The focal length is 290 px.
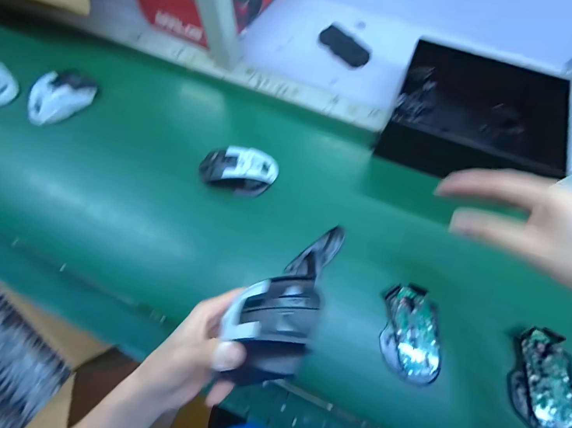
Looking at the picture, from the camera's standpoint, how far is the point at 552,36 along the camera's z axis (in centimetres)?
62.2

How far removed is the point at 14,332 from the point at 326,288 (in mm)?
708

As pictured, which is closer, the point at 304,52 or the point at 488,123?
the point at 488,123

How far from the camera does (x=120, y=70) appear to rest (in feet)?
1.72

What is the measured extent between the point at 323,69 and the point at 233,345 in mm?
512

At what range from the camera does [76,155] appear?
1.687ft

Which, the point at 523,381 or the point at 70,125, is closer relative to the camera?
the point at 523,381

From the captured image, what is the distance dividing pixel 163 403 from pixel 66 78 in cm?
53.9

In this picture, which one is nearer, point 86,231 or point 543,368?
point 543,368

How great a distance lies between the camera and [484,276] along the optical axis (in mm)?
398

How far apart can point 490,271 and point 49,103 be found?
734 mm

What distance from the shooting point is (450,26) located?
28.47 inches

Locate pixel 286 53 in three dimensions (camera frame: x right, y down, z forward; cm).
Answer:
(0.0, -31.1, 55.2)

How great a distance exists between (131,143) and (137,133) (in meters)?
0.02

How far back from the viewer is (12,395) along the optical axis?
1.954 feet

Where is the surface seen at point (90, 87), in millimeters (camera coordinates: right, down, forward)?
(-350, -226, 512)

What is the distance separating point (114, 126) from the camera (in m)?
0.54

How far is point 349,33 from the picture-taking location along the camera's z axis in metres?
0.55

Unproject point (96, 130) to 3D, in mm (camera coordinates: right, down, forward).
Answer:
(-348, -153, 526)

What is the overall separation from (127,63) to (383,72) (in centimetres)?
46.7

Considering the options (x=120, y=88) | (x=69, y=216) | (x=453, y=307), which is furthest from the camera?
(x=120, y=88)

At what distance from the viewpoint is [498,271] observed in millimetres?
386

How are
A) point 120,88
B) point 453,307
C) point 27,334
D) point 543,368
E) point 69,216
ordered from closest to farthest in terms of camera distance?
1. point 543,368
2. point 453,307
3. point 69,216
4. point 120,88
5. point 27,334
